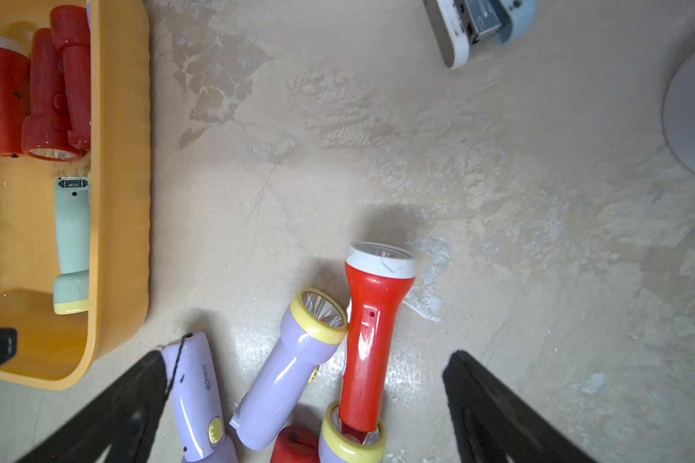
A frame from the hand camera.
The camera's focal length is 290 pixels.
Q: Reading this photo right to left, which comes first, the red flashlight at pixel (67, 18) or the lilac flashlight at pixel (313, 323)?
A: the lilac flashlight
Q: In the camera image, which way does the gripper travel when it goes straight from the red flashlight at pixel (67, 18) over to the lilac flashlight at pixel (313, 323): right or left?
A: right
